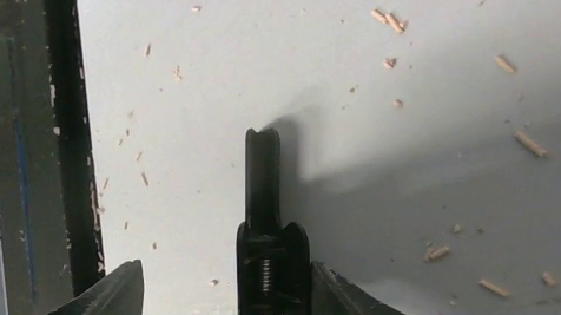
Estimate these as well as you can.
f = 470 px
Swiping the black base rail at 71,111 toward the gripper: right or left, from the camera's view? -> right
Looking at a see-through print of this image from behind, is the black base rail at 71,111 to the right or left of the black clip at 268,275? -> right
If the black base rail at 71,111 and the black clip at 268,275 were slid sideways until both sat on one line of sight from the camera, which would block the view of the other, the black clip at 268,275 or the black base rail at 71,111? -> the black clip
Is the sign of range_to(the black clip at 268,275) minus range_to(the black base rail at 71,111) negative or positive? -> negative
